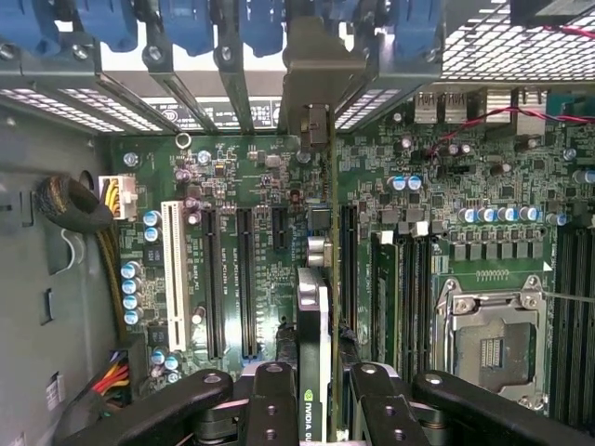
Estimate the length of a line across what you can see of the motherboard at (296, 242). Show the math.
Actual size ≈ 27.4 cm
Edges: (120, 232), (556, 259)
Apparent size = √((556 - 120)² + (259 - 232)²) = 437 px
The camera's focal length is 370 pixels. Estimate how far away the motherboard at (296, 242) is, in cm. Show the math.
Distance = focal length × actual size / apparent size = 370 × 27.4 / 437 = 23.2 cm
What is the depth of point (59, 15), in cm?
9.6
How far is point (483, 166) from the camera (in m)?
0.23
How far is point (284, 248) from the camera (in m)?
0.22
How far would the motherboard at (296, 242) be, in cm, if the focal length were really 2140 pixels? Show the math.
Distance = focal length × actual size / apparent size = 2140 × 27.4 / 437 = 134.2 cm
